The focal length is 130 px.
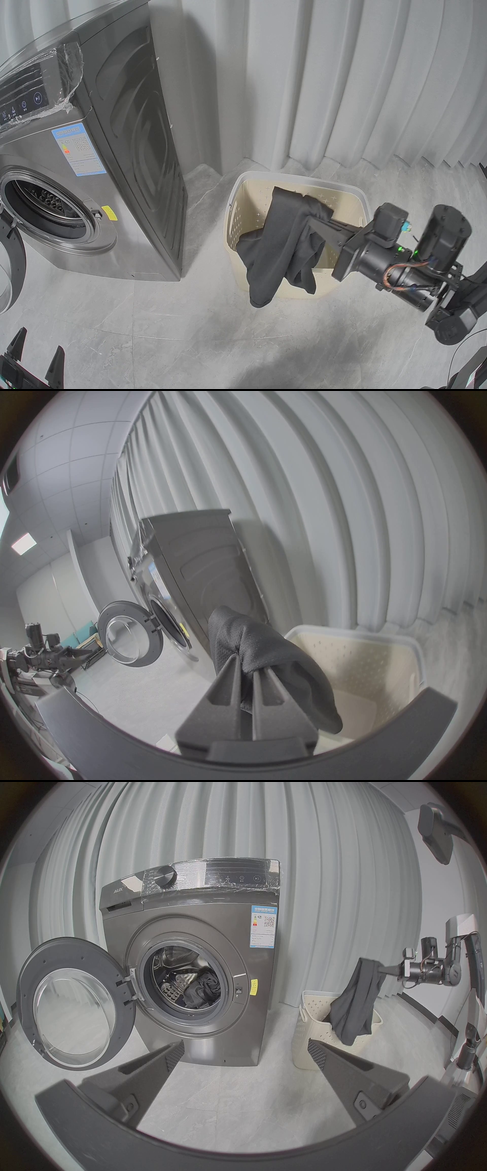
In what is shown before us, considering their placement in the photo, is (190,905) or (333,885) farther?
(333,885)

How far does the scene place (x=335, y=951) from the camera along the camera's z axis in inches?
37.21

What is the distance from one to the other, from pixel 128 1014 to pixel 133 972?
0.504 ft

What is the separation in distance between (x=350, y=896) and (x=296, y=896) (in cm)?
44.1

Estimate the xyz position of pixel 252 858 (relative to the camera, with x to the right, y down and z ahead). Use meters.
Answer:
(0.022, -0.291, 0.263)

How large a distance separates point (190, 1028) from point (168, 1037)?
0.136 meters

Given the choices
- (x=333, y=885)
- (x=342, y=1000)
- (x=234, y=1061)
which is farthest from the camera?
(x=333, y=885)

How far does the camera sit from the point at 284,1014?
100.7cm

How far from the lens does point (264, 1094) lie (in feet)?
1.538

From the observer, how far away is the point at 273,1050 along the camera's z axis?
70.0cm

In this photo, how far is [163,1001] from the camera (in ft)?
1.632

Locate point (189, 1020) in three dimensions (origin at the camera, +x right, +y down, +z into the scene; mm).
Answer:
(-209, 172, 468)

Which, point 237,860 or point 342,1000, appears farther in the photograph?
point 342,1000

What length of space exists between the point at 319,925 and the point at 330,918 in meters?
0.098

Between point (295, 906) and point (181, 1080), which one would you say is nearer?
point (181, 1080)

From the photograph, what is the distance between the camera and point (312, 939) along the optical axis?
0.838 metres

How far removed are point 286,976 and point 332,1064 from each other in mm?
1023

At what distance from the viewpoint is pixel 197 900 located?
0.297m

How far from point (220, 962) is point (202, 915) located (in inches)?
5.45

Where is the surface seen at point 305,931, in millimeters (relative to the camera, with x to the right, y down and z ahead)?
(436, -311, 848)

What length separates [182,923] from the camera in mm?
332

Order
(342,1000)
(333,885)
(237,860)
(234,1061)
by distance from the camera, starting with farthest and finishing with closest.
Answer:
(333,885)
(234,1061)
(342,1000)
(237,860)

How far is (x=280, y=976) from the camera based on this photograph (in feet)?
3.148
